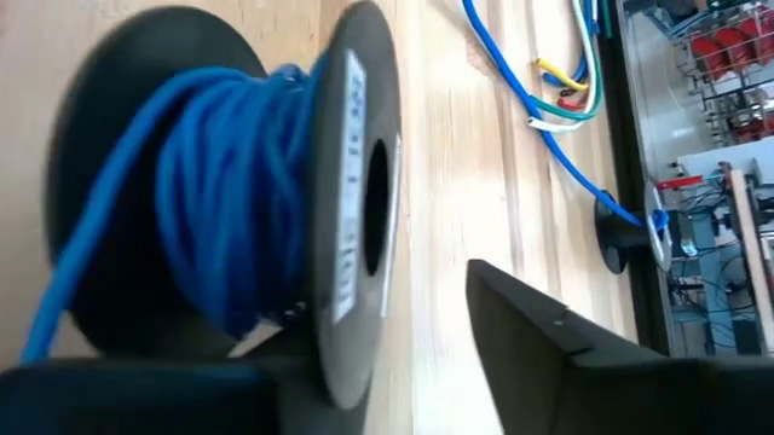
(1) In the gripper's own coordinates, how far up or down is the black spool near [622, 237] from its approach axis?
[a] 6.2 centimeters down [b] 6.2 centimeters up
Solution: [a] 6.2 centimeters down
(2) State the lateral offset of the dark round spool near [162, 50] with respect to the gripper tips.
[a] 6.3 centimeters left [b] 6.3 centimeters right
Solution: [a] 6.3 centimeters left
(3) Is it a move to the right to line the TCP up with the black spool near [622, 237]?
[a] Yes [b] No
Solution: [a] Yes
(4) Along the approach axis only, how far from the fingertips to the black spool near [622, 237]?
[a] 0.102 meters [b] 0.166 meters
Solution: [b] 0.166 meters
